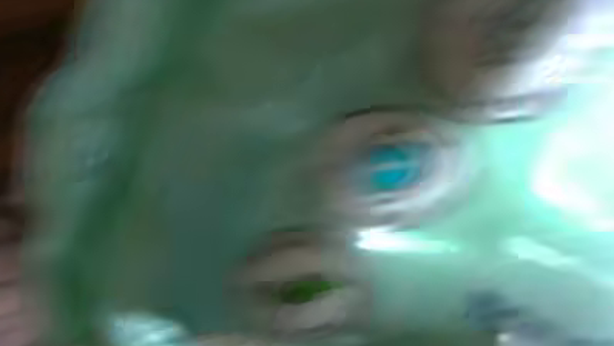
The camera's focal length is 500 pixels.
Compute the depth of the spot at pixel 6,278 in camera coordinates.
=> 7.5 cm
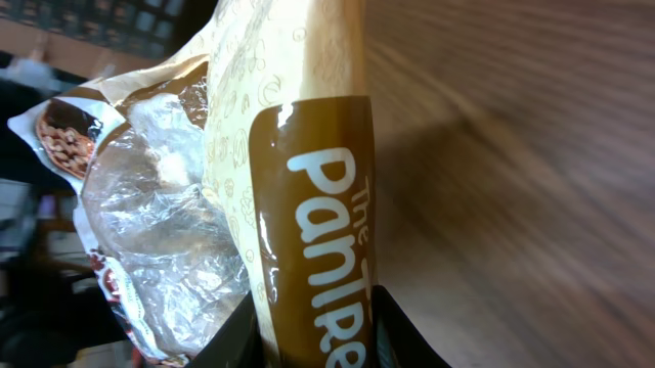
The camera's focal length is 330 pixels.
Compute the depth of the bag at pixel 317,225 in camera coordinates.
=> 6.4 cm
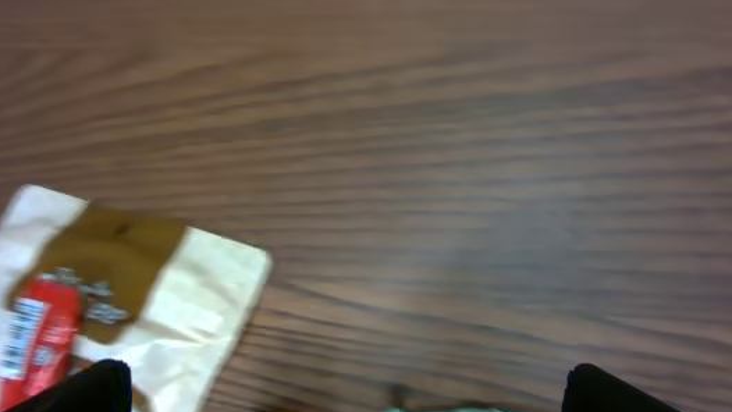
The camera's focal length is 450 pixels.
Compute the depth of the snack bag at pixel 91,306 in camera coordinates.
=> 19.7 cm
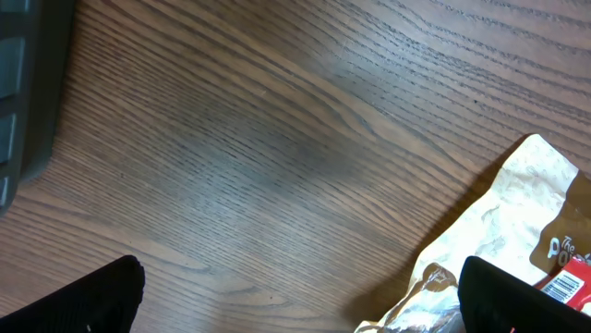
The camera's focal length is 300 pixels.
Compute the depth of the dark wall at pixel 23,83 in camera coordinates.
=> 13.6 cm
